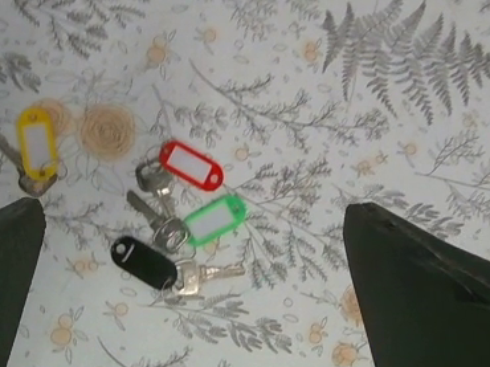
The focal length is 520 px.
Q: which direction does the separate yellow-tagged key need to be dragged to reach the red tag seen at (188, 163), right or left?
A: right
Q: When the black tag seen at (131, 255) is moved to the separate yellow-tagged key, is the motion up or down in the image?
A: up
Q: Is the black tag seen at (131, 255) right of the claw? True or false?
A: false
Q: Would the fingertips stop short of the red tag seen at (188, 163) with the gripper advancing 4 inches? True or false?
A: true
